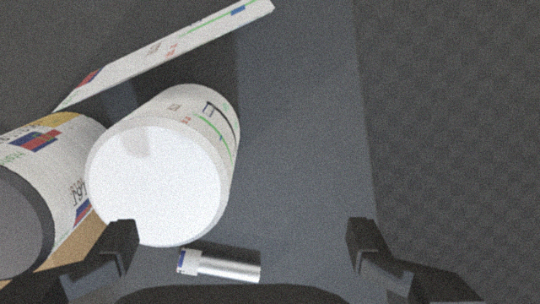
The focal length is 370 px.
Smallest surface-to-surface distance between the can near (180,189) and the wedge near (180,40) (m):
0.02
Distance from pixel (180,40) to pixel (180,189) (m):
0.10
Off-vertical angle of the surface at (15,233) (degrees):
90
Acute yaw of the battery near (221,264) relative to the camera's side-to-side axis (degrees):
13
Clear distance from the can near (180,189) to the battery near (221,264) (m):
0.07
